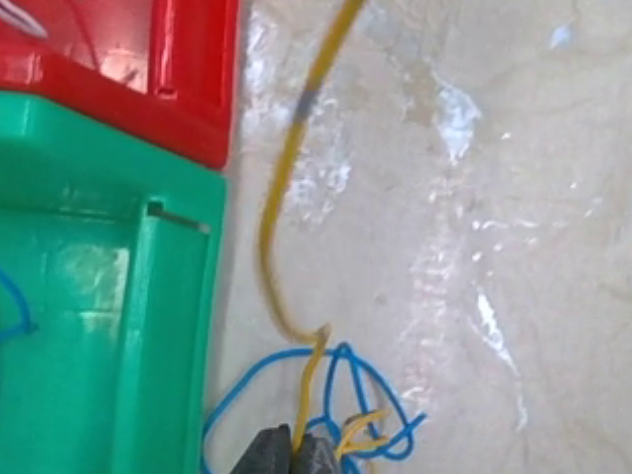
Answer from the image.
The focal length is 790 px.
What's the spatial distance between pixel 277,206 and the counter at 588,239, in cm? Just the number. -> 10.4
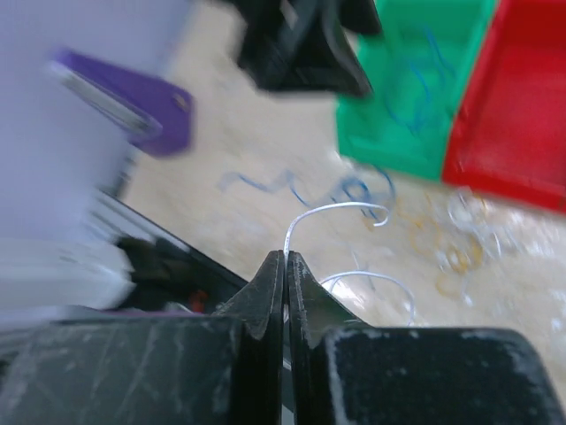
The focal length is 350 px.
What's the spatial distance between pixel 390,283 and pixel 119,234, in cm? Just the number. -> 48.5
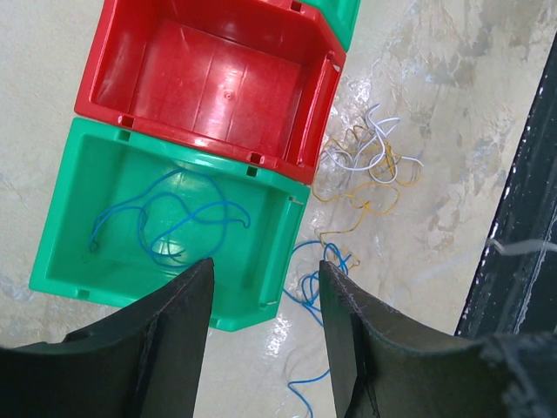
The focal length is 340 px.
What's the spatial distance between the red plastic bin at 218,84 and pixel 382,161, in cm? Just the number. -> 17.5
